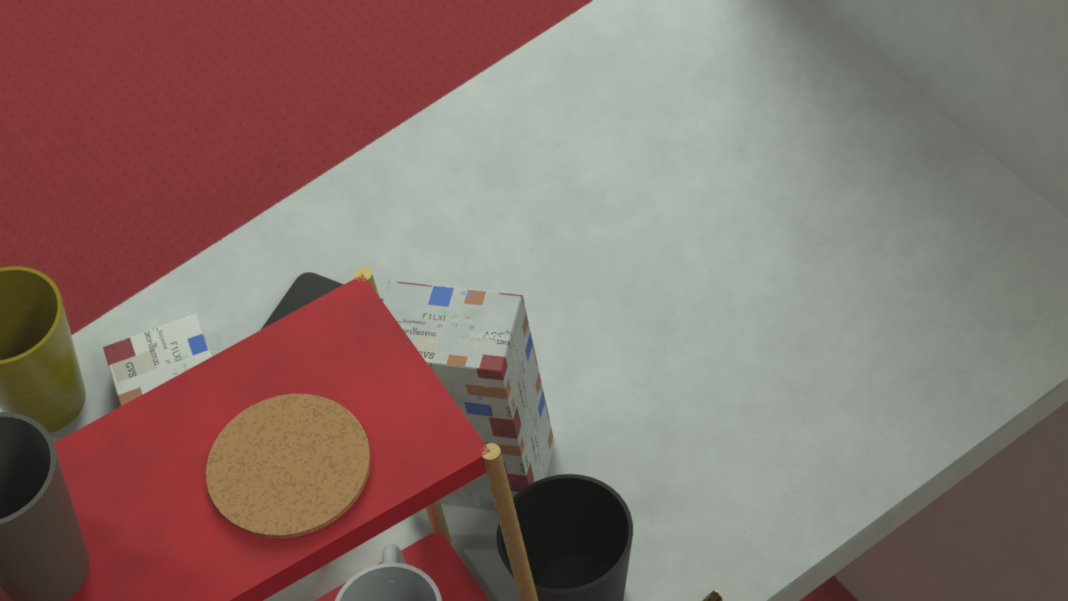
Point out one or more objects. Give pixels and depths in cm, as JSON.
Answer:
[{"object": "coaster", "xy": [288, 466], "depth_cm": 142.8}]

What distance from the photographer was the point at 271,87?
3318 mm

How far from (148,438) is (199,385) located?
0.147 feet

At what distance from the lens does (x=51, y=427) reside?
73.02 inches

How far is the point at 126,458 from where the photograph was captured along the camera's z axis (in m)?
1.45

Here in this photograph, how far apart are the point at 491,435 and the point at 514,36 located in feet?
5.54

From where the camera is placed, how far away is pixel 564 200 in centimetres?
192.9

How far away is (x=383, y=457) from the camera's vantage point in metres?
1.43

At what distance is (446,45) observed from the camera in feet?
10.90

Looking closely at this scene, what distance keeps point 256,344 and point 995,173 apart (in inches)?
26.27

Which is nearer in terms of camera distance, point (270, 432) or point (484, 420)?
point (270, 432)

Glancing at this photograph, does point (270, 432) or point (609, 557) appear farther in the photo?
point (609, 557)

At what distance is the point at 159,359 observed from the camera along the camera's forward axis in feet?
6.07

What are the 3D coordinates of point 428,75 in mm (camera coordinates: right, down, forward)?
(-139, -297, 3296)

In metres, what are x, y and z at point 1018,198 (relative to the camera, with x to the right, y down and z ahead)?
(0.364, -0.076, 1.877)

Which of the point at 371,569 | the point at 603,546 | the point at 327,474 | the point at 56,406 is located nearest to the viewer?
the point at 327,474

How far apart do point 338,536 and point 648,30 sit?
741 millimetres

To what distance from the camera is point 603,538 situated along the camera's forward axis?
1716 millimetres
